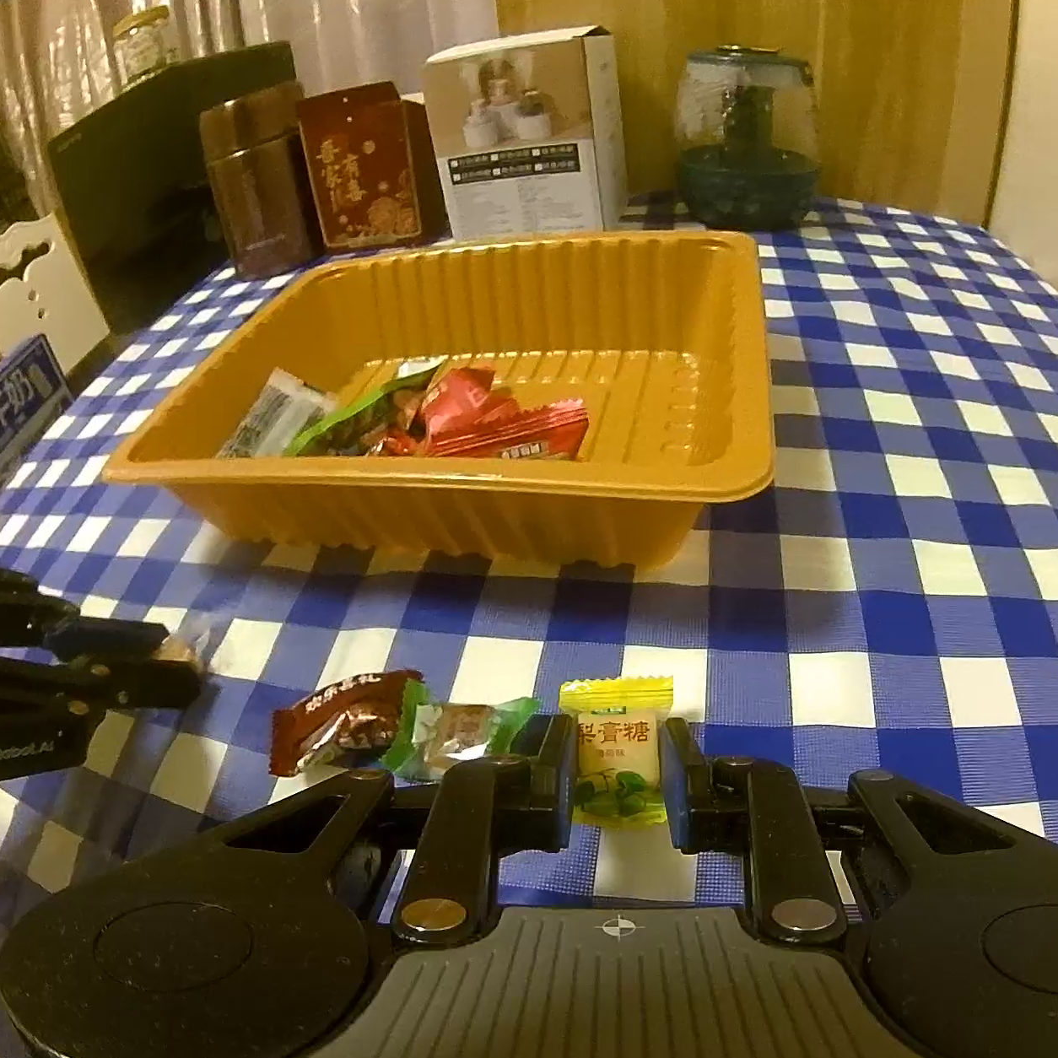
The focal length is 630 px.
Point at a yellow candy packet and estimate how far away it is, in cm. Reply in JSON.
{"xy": [617, 791], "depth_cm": 13.5}
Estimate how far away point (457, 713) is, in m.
0.181
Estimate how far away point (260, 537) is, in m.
0.256
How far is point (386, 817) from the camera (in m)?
0.080
